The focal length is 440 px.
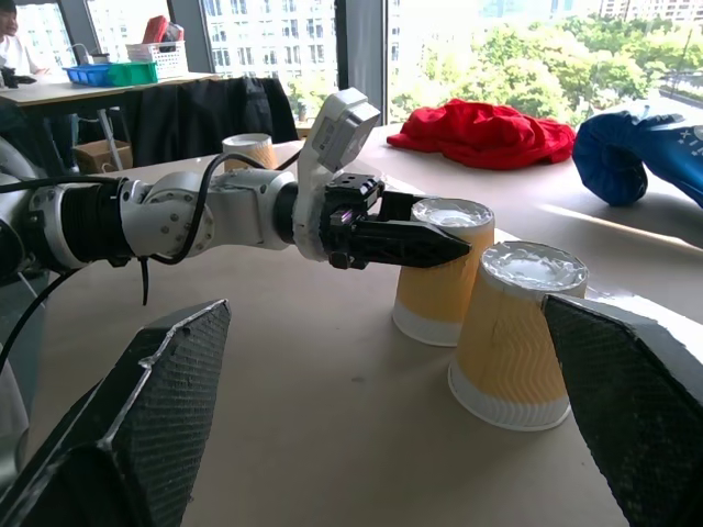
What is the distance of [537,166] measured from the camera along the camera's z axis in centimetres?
60.3

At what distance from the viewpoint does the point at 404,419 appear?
24.5 cm

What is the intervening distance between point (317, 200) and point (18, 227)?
0.670 feet

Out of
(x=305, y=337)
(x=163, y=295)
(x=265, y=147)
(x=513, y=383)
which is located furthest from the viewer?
(x=265, y=147)

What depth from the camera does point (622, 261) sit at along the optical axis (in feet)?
1.24

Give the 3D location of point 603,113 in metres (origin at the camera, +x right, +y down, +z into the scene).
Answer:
(0.262, -0.153, 0.435)

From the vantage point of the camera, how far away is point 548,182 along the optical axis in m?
0.55

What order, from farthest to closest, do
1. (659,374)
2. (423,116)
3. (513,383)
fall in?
(423,116)
(513,383)
(659,374)

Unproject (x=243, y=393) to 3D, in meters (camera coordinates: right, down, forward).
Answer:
(-0.061, 0.079, 0.270)

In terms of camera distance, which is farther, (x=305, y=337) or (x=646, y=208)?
(x=646, y=208)

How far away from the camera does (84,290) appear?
1.257 feet

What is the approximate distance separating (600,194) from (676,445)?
1.580 ft

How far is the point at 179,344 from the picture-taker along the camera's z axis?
7.7 centimetres

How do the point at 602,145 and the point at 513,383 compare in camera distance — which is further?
the point at 602,145

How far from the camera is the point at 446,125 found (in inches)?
26.01

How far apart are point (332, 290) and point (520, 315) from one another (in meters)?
0.18

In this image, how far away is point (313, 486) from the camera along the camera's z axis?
214 millimetres

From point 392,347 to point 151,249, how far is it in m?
0.18

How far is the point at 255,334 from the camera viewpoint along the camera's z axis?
31.8 centimetres

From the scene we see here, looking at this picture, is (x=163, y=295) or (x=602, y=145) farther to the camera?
(x=602, y=145)

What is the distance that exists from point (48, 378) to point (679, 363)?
13.35 inches

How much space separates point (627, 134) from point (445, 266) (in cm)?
28.5

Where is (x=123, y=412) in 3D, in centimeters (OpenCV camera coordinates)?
(-3.0, 2.0, 6.0)
